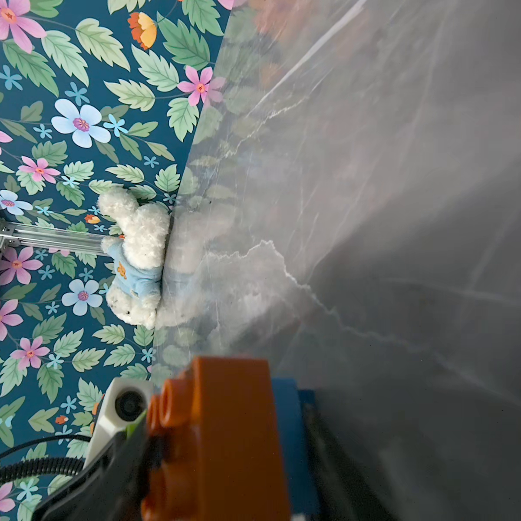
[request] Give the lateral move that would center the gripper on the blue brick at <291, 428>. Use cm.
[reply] 1.9 centimetres to the right.
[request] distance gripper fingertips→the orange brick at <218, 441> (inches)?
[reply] 1.2 inches.
